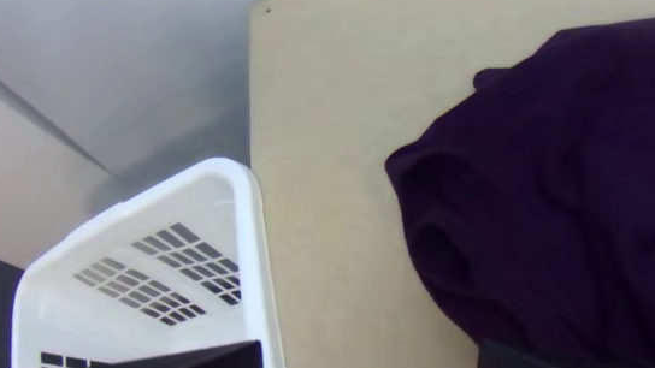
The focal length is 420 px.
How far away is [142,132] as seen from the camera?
63.8cm

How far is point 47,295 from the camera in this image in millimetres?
441

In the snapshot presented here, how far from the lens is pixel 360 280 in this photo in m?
0.26

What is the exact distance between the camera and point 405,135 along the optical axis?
29.7 centimetres

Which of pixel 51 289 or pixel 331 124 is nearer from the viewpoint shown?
pixel 331 124

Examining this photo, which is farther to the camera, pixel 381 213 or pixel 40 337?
pixel 40 337

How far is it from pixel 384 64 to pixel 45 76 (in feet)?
1.60

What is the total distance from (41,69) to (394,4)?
1.588 ft

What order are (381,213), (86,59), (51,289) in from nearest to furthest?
(381,213) → (51,289) → (86,59)

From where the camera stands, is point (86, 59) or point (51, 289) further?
point (86, 59)

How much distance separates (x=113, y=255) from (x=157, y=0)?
311 millimetres

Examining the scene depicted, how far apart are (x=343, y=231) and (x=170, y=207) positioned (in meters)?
0.18

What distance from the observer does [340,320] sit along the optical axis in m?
0.25

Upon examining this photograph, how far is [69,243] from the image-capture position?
1.311ft

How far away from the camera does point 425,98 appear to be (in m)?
0.31

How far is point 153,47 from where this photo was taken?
51.2 centimetres

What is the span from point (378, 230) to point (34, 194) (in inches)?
30.47

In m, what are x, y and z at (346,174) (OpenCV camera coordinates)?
(0.013, -0.007, 0.301)

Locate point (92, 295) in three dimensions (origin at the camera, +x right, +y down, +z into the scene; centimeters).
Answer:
(-31.4, 13.3, 47.1)

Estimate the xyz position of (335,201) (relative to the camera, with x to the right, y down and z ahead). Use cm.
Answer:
(0.5, 1.2, 29.4)

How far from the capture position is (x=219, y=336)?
53.5 centimetres

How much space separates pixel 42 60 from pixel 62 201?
371 millimetres

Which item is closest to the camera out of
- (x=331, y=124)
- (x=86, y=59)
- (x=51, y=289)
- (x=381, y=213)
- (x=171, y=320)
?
(x=381, y=213)
